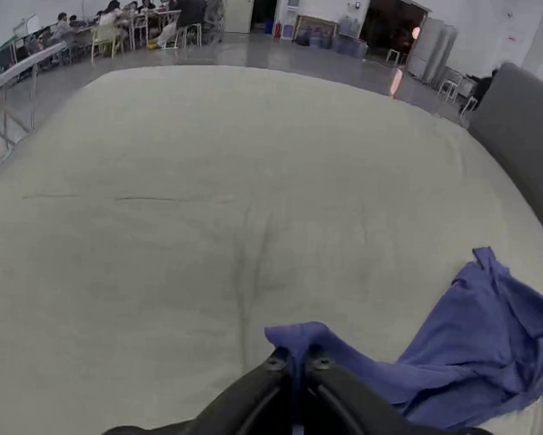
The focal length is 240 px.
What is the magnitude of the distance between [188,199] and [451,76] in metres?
7.101

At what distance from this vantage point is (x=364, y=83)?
126.95 inches

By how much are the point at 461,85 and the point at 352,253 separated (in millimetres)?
6816

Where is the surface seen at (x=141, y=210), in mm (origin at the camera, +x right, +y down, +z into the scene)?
(-211, -15, 360)

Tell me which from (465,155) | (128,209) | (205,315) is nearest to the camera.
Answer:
(205,315)

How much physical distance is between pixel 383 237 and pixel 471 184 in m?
0.489

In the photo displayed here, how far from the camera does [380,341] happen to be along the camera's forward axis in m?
0.260

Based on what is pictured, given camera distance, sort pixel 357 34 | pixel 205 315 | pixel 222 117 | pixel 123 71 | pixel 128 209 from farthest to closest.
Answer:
pixel 357 34 → pixel 123 71 → pixel 222 117 → pixel 128 209 → pixel 205 315

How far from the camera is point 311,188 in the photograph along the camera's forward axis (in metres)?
0.435

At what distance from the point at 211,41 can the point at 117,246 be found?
5.136 metres

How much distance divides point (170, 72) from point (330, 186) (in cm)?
87.6

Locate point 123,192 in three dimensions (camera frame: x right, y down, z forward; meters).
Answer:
(-0.261, -0.048, 0.381)

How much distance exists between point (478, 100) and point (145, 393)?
17.973 ft

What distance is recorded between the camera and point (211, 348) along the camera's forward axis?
0.239 m

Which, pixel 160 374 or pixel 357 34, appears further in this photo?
pixel 357 34

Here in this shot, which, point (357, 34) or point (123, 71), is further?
point (357, 34)

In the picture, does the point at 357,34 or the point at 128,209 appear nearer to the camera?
the point at 128,209

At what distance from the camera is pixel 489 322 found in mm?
257

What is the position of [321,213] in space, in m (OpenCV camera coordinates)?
(0.083, -0.007, 0.396)

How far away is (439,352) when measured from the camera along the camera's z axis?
0.784ft

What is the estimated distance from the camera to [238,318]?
267 millimetres

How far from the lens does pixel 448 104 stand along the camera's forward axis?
3910 mm

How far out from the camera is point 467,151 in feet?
2.510
